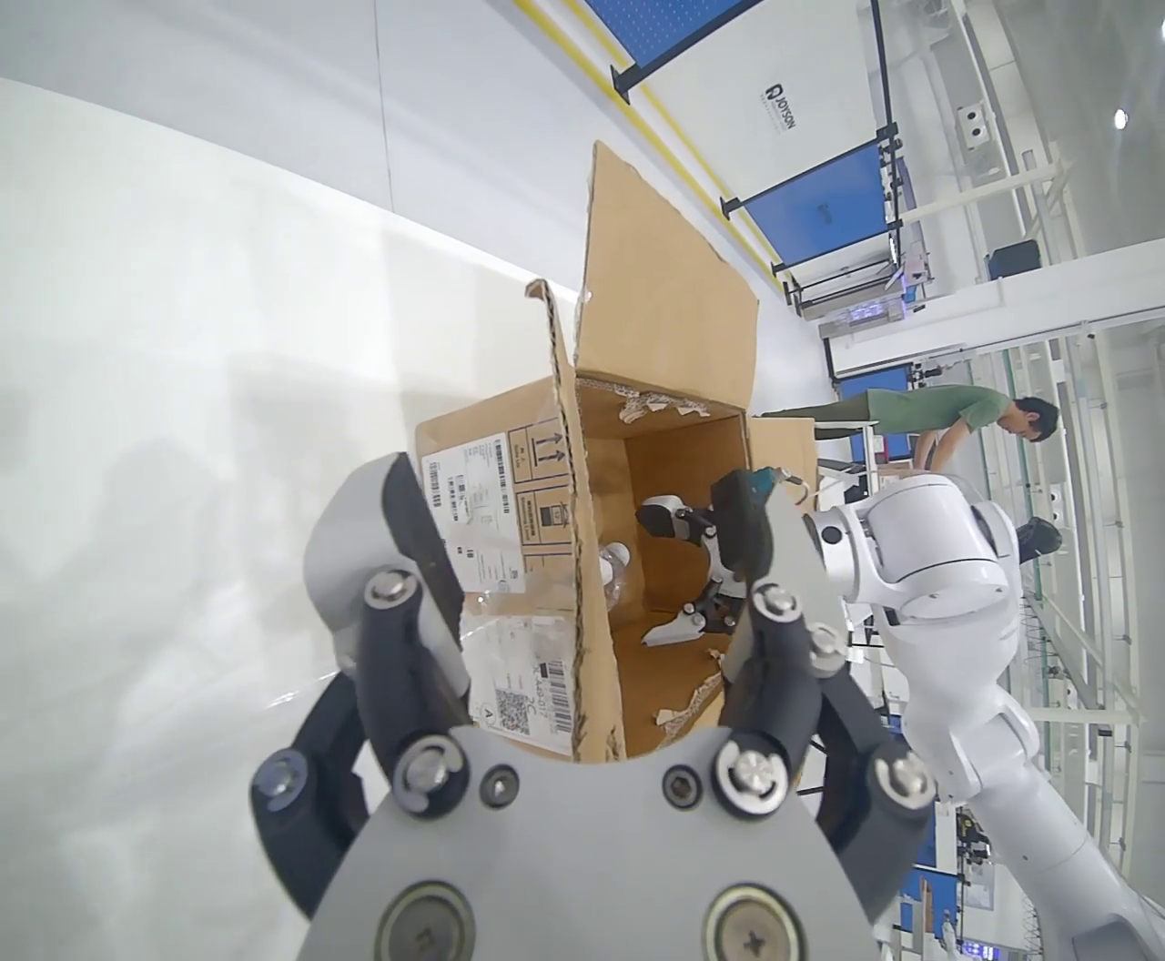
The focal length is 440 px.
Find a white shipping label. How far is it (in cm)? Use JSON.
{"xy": [467, 481], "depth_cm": 28.9}
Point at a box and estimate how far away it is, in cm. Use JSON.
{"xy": [535, 475], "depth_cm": 24.4}
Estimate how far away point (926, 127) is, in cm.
413.9
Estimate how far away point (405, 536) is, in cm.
9.1
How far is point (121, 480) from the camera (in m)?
0.208
